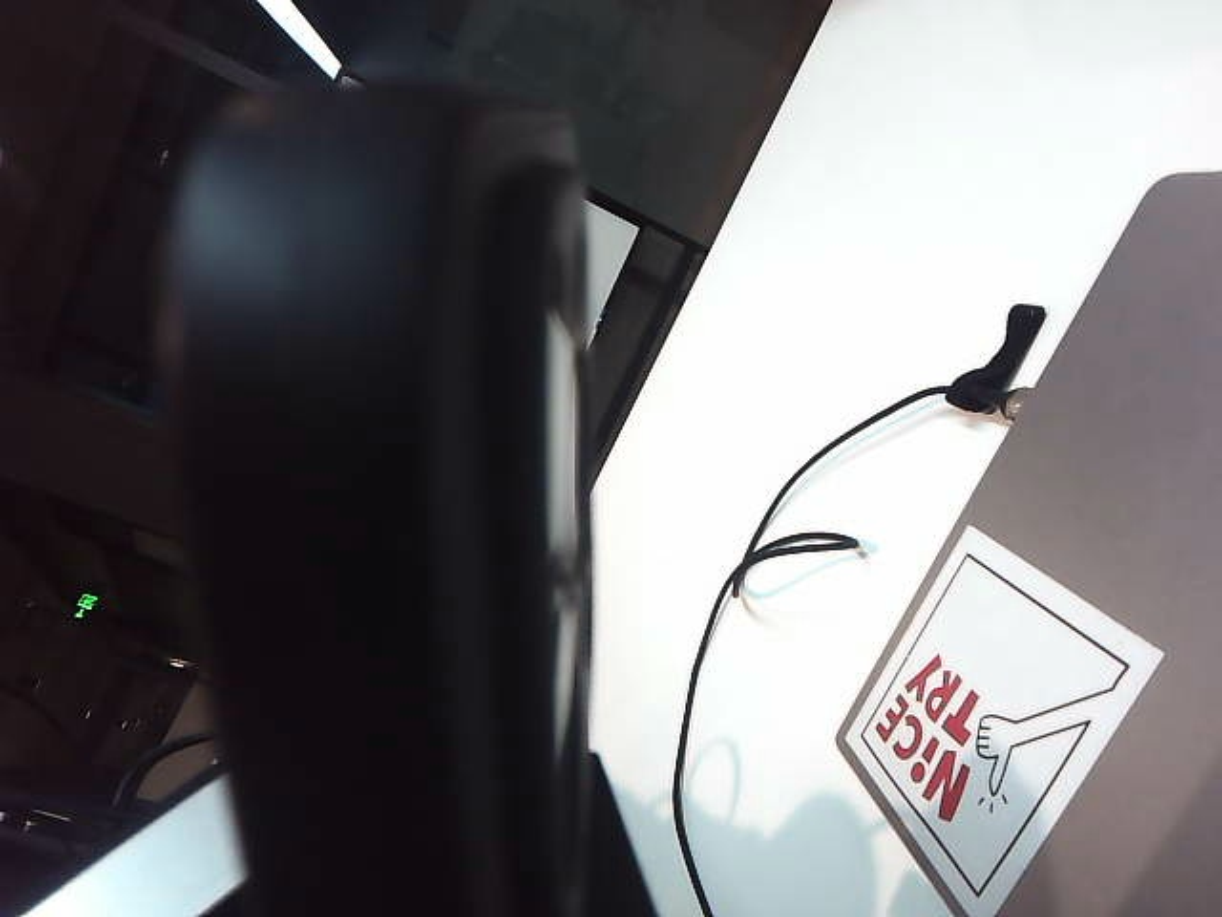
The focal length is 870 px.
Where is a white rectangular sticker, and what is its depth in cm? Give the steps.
Location: (995, 705)
Edge pixels: (910, 834), (1067, 590)
Size in pixels = √((1067 − 910)² + (834 − 590)²) = 290 px
Actual size ≈ 9.1 cm
Distance = focal length × actual size / size in pixels = 870 × 9.1 / 290 = 27.3 cm
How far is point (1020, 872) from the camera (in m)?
0.234
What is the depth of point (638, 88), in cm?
341.8
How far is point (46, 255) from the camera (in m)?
3.759
